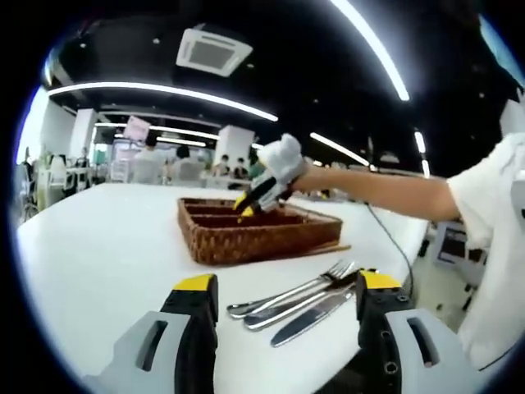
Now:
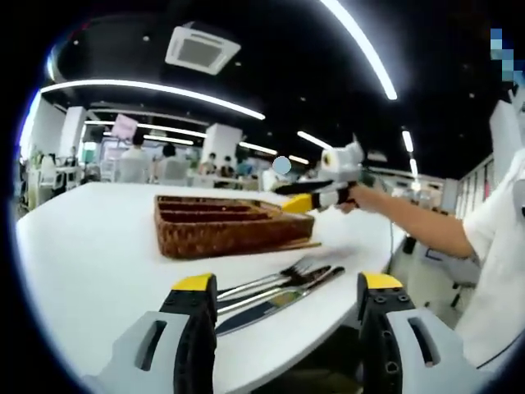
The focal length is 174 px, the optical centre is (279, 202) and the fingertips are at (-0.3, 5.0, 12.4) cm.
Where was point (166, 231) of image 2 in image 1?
[202, 237]
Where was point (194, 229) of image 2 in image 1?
[232, 234]
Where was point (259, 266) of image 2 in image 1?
[300, 271]
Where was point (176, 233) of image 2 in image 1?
[213, 239]
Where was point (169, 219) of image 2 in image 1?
[203, 224]
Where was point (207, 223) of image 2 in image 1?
[246, 228]
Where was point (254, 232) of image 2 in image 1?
[290, 236]
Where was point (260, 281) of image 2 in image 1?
[305, 285]
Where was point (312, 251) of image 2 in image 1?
[344, 254]
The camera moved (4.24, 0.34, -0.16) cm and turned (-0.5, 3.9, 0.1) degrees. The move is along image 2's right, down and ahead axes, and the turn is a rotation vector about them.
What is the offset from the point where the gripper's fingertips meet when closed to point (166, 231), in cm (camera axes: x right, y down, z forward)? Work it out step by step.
In image 1: (202, 237)
Lens distortion: too large to triangulate
Estimated depth ≈ 19.9 cm
Right of the camera ≈ -15.5 cm
Down from the camera ≈ 4.0 cm
Offset = (right, down, depth) − fingertips = (-15.5, 4.0, 19.9) − (-0.3, 5.0, 12.4) = (-15.2, -1.0, 7.5) cm
Between the fingers? no
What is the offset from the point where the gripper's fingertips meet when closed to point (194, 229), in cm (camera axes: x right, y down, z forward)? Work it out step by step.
In image 1: (232, 234)
Lens distortion: too large to triangulate
Estimated depth ≈ 22.5 cm
Right of the camera ≈ -12.1 cm
Down from the camera ≈ 3.8 cm
Offset = (right, down, depth) − fingertips = (-12.1, 3.8, 22.5) − (-0.3, 5.0, 12.4) = (-11.8, -1.2, 10.1) cm
Between the fingers? no
